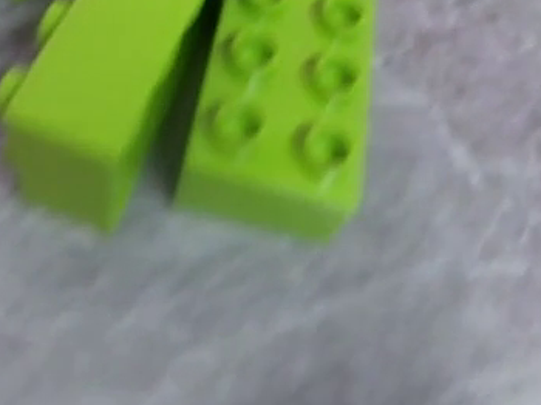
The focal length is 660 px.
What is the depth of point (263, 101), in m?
0.12
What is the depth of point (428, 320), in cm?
12.9
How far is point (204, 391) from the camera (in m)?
0.11
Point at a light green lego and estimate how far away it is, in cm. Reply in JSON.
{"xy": [277, 144], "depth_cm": 11.2}
